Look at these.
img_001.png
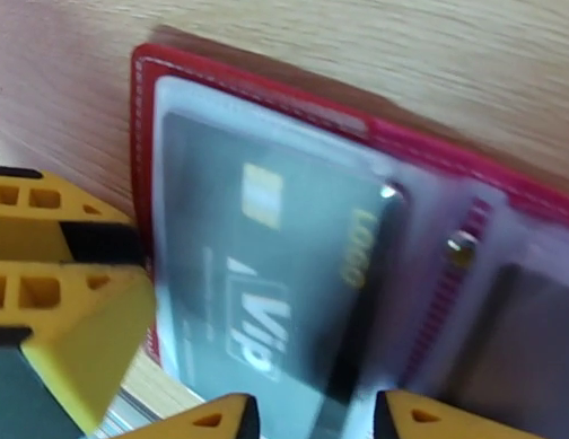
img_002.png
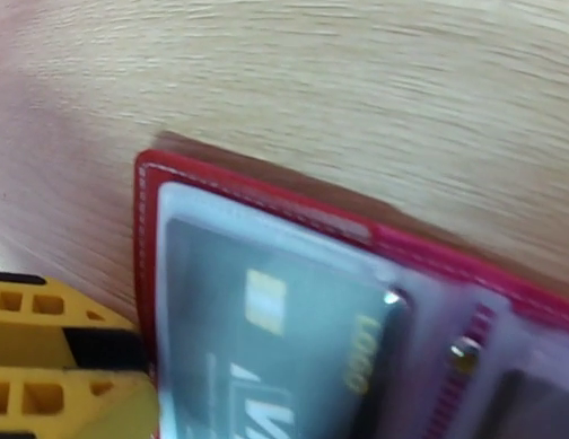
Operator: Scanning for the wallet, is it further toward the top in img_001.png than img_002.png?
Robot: yes
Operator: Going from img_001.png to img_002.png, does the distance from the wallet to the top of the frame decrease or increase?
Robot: increase
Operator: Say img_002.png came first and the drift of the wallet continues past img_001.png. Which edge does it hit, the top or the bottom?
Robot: the top
